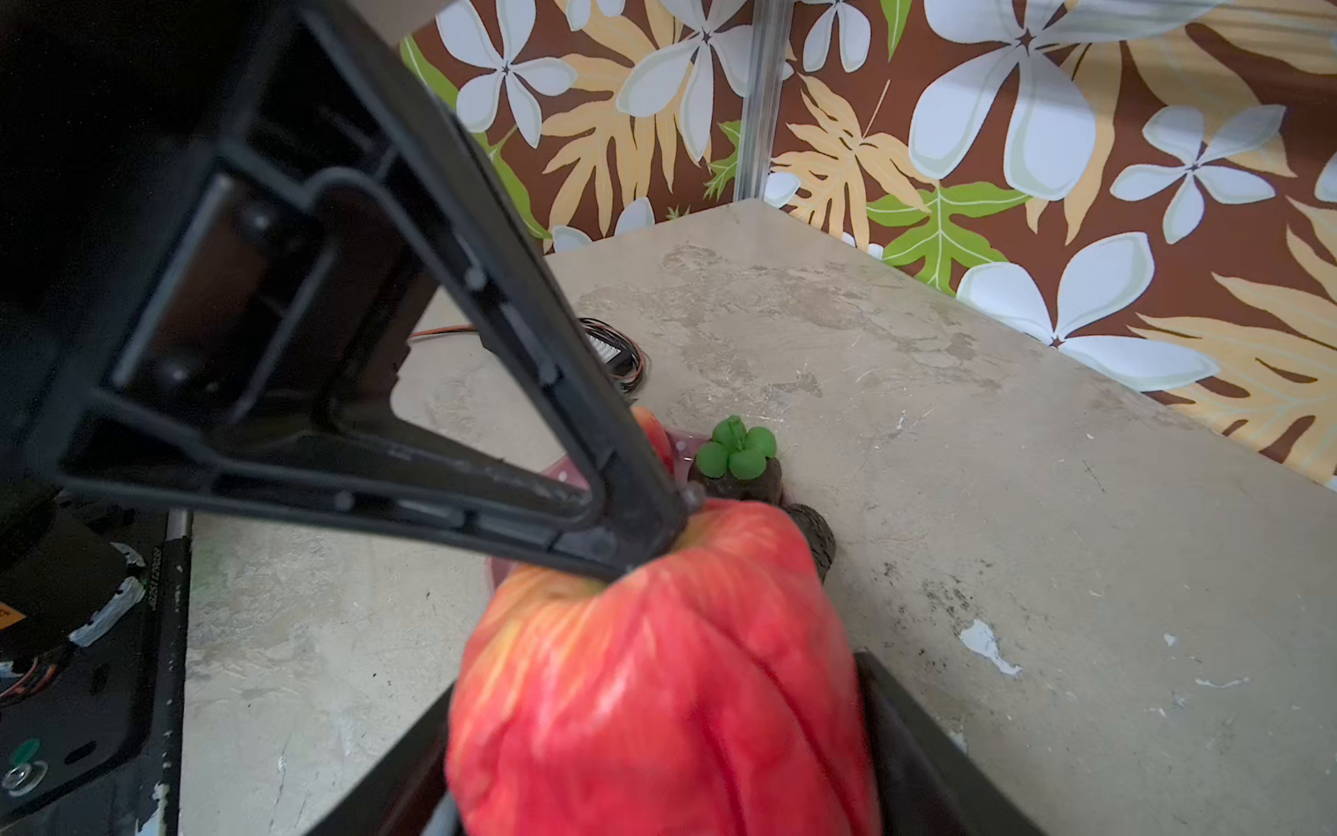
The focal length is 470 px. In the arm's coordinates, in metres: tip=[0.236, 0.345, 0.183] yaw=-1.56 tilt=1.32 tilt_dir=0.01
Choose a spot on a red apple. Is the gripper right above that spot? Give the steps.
Red apple: pixel (652, 687)
Where the gripper would land: (668, 685)
Offset right in the image ≈ -0.003 m
Offset up in the image ≈ -0.015 m
Image right, in the arm's axes = (cos(yaw), sin(yaw)) = (cos(-1.56), sin(-1.56)) = (0.011, -1.000)
Image up, in the arm's axes = (-sin(yaw), cos(yaw)) = (1.000, 0.011)
Move = offset right * image right + offset up * image up = -0.003 * (0.011, -1.000) + (-0.015) * (1.000, 0.011) = (-0.015, 0.003) m
New position = tip + move = (0.236, 0.345) + (-0.015, 0.003) = (0.221, 0.348) m
Distance to move = sqrt((-0.015)^2 + 0.003^2) = 0.015 m
Lined up (within 0.02 m)? 0.015 < 0.02, so yes
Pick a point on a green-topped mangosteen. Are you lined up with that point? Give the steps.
Green-topped mangosteen: pixel (737, 453)
Where the gripper would land: (668, 685)
Offset right in the image ≈ 0.042 m
Offset up in the image ≈ 0.156 m
Image right, in the arm's axes = (cos(yaw), sin(yaw)) = (cos(-1.56), sin(-1.56)) = (0.011, -1.000)
Image up, in the arm's axes = (-sin(yaw), cos(yaw)) = (1.000, 0.011)
Move = offset right * image right + offset up * image up = 0.042 * (0.011, -1.000) + 0.156 * (1.000, 0.011) = (0.156, -0.040) m
New position = tip + move = (0.236, 0.345) + (0.156, -0.040) = (0.392, 0.305) m
Distance to move = sqrt(0.156^2 + (-0.040)^2) = 0.161 m
Lined up (within 0.02 m)? 0.161 >= 0.02, so no
